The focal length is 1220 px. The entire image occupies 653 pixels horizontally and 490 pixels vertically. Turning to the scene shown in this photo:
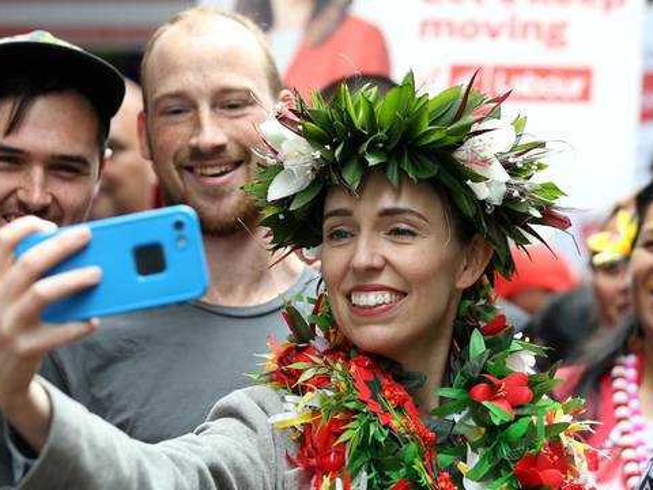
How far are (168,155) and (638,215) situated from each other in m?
1.85

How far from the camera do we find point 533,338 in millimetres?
5296

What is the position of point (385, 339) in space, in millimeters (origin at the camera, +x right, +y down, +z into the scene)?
(124, 198, 2556)

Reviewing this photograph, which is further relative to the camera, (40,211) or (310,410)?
(40,211)

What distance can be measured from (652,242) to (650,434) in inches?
27.1

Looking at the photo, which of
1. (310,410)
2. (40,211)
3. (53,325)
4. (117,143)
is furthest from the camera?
(117,143)

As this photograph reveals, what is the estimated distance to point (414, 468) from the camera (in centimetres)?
244

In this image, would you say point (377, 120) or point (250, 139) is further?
point (250, 139)

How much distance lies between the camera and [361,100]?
263 cm

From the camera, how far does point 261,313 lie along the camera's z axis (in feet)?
10.5

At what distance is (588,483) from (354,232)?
2.51 feet

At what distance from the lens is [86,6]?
10052 mm

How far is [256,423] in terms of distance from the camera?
7.72 feet

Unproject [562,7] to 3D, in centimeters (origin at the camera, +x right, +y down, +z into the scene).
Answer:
(104, -104, 538)

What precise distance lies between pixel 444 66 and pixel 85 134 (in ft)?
8.22

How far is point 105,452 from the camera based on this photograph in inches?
69.6

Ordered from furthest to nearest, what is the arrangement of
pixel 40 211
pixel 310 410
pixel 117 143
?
pixel 117 143 > pixel 40 211 > pixel 310 410

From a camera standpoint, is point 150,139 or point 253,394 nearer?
point 253,394

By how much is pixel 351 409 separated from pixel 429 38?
306 cm

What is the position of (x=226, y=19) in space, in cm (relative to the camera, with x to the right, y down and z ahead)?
(-29, -66, 355)

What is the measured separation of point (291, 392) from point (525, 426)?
50 centimetres

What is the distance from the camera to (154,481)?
6.11 ft

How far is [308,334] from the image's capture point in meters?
2.70
